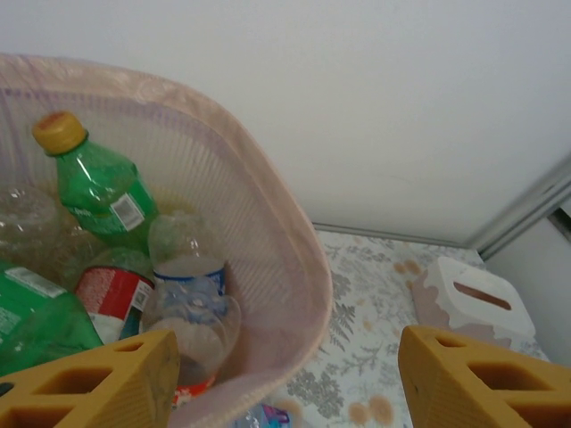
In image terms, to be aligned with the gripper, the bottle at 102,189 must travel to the right.
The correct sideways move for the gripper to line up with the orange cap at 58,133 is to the left.
